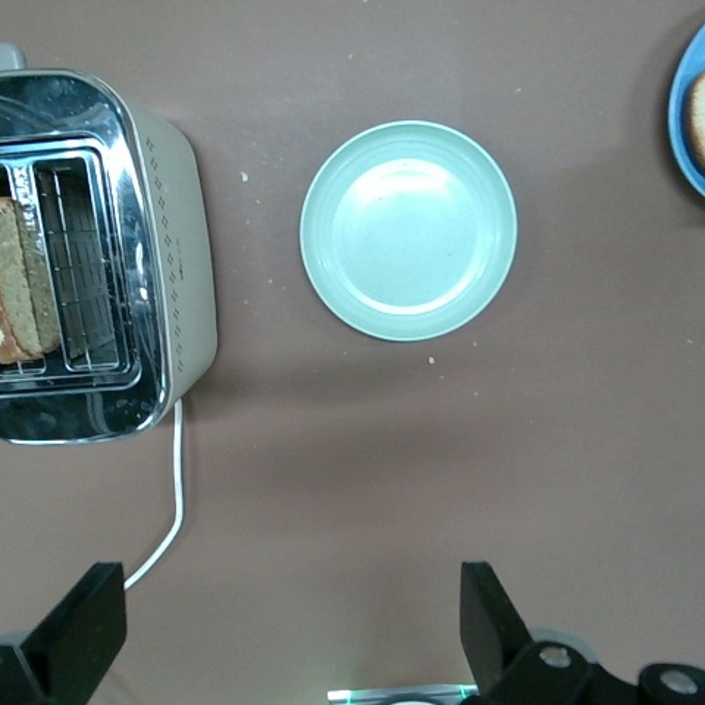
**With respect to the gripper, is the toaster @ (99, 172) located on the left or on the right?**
left

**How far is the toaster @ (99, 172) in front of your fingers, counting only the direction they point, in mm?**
214 mm

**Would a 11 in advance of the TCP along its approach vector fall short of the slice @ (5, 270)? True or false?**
false

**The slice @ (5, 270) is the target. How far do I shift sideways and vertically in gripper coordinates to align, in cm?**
left 18.9 cm / up 10.0 cm

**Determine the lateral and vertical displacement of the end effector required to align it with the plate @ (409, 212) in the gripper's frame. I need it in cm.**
right 8.3 cm / up 16.7 cm

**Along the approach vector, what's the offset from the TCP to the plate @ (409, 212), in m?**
0.385 m

